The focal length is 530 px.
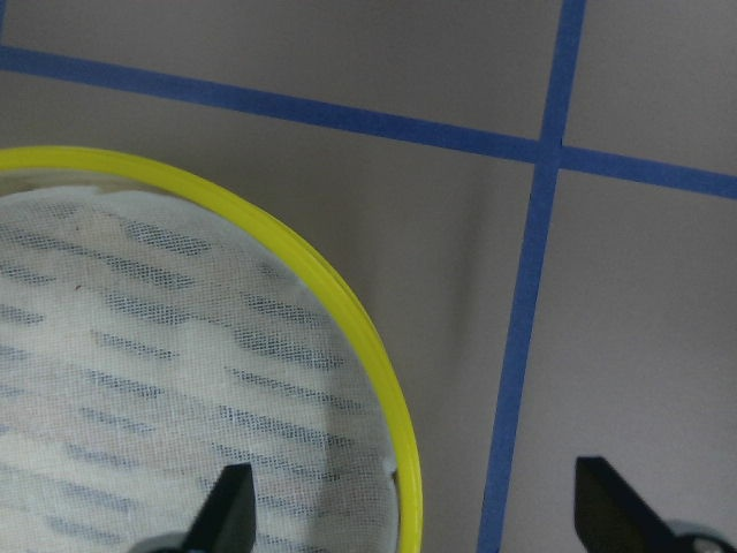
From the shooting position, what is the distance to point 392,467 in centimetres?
19.7

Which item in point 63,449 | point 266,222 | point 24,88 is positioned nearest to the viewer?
point 266,222

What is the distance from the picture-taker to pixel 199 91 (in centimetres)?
21.8

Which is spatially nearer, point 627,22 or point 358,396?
point 358,396

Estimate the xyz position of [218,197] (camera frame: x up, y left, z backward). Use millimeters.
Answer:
(24, 49, -167)

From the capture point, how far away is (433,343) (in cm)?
22.3

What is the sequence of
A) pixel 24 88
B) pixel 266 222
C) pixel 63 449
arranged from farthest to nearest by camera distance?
pixel 24 88 > pixel 63 449 > pixel 266 222

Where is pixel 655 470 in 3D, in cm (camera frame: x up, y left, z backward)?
(-8.5, -12.0, -22.7)

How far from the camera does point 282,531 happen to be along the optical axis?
0.657 feet

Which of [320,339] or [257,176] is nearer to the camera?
[320,339]

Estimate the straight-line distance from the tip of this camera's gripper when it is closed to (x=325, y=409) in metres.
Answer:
0.051

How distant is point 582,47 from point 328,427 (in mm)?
187

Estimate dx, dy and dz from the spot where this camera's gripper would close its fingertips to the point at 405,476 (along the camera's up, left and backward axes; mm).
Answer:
(-6, 1, -14)

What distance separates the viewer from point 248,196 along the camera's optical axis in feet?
0.721

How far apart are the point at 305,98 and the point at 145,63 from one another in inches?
2.62

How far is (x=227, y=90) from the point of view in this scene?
0.716 feet

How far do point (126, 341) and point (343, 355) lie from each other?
8.0cm

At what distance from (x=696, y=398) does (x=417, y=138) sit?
0.533 ft

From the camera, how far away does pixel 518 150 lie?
223 millimetres

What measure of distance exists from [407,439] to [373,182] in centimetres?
10.4

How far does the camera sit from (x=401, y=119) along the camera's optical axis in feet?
0.725

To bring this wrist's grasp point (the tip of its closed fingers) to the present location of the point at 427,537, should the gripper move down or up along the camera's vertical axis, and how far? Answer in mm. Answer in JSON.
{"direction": "down", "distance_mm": 52}

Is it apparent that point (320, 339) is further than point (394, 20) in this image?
No

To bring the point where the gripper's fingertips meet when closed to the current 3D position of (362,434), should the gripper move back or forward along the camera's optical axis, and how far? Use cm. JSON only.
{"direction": "forward", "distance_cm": 4.1}

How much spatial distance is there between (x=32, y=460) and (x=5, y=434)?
0.045 feet

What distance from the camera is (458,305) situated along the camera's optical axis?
0.733ft

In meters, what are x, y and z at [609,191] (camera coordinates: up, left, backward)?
(0.034, -0.099, -0.224)
